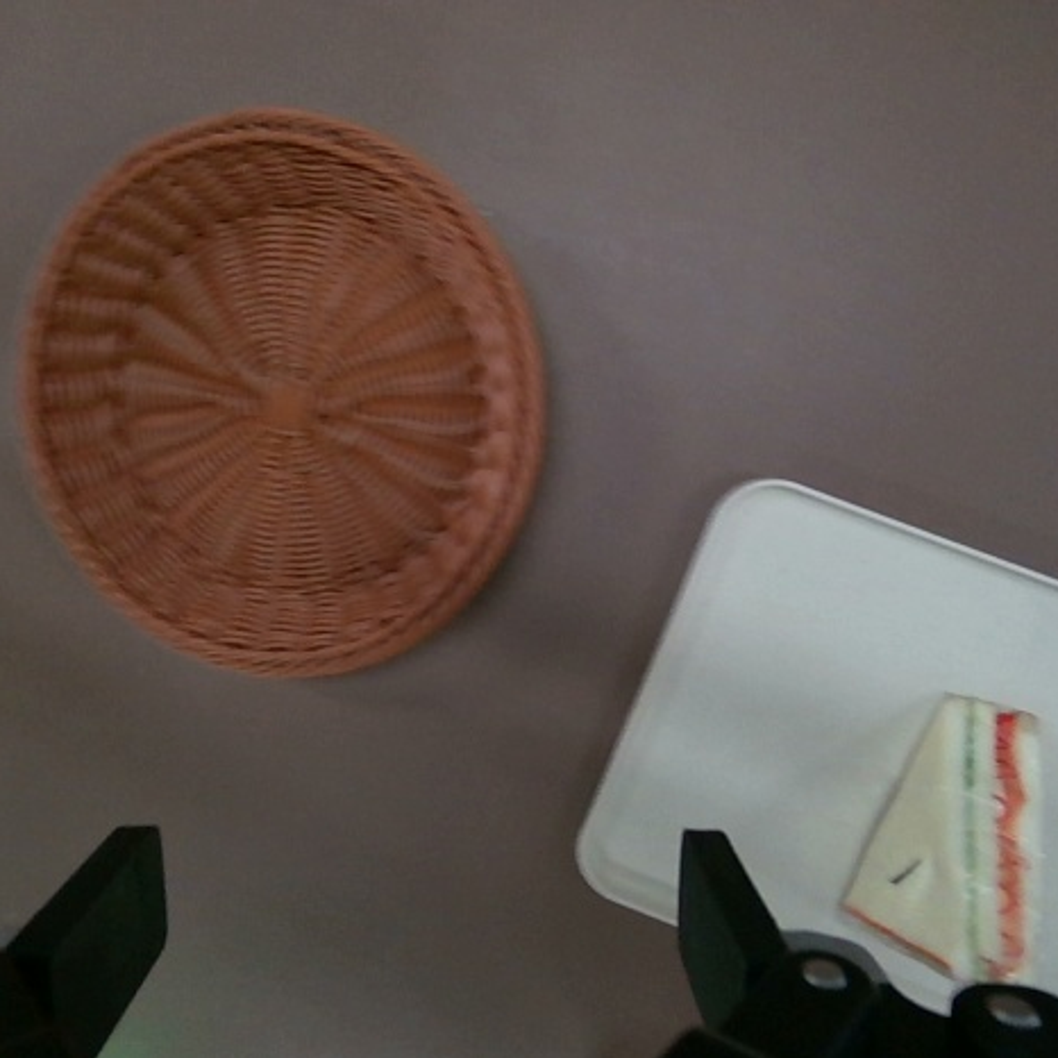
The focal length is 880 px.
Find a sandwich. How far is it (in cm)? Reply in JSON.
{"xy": [963, 829], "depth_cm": 49.0}
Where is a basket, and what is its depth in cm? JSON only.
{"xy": [287, 393], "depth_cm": 49.6}
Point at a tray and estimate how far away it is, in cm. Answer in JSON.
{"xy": [761, 684], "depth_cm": 49.5}
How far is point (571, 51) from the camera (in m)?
0.459
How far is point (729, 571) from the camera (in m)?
0.487
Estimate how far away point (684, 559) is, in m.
0.492
